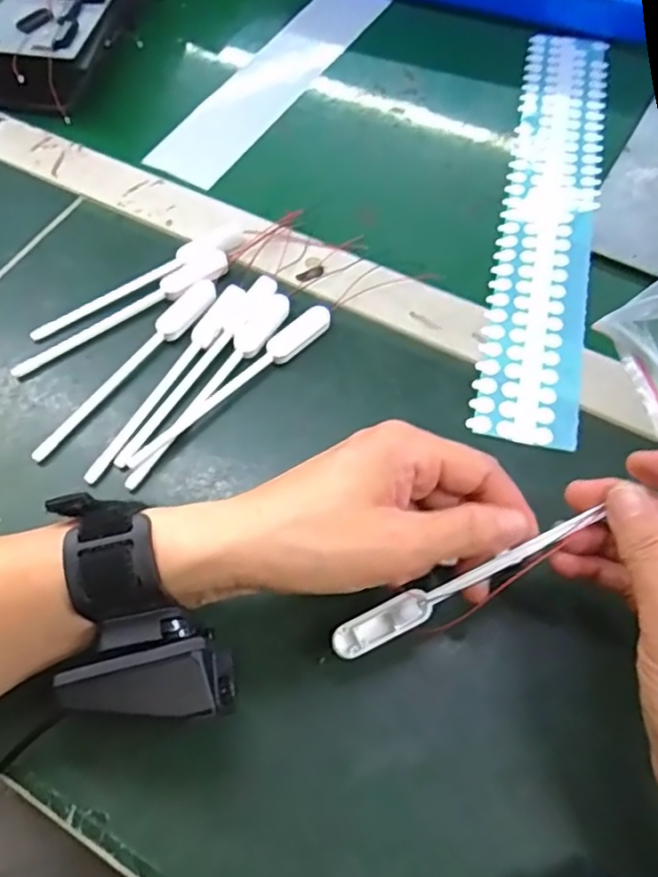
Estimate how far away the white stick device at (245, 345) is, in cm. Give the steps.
Edges: (283, 294), (124, 483)
True size: about 14.0 cm
Size in the image = sqrt((283 - 124)^2 + (483 - 294)^2) = 247 px
Focal length: about 660 px
Distance from the camera = focal length * true size / size in the image = 660 * 14.0 / 247 = 37.4 cm
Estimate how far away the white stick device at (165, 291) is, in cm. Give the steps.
Edges: (12, 375), (226, 257)
True size: about 15.0 cm
Size in the image = sqrt((226 - 12)^2 + (375 - 257)^2) = 244 px
Distance from the camera = focal length * true size / size in the image = 660 * 15.0 / 244 = 40.6 cm
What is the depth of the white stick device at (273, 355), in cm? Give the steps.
Edges: (128, 467), (328, 311)
True size: about 14.4 cm
Size in the image = sqrt((328 - 128)^2 + (467 - 311)^2) = 254 px
Distance from the camera = focal length * true size / size in the image = 660 * 14.4 / 254 = 37.4 cm
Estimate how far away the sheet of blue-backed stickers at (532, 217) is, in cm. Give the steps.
Edges: (572, 37), (517, 443)
True size: about 27.9 cm
Size in the image = sqrt((572 - 517)^2 + (443 - 37)^2) = 410 px
Distance from the camera = focal length * true size / size in the image = 660 * 27.9 / 410 = 44.9 cm
